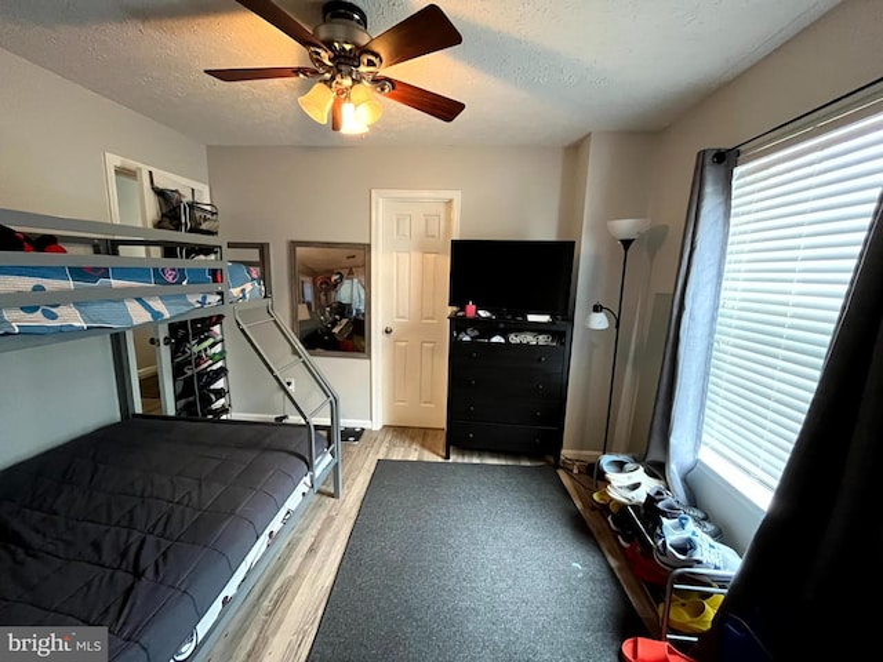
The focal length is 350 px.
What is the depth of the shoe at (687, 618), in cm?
136.6
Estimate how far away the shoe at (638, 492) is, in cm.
187.6
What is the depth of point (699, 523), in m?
1.596
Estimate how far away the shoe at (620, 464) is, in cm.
216.4
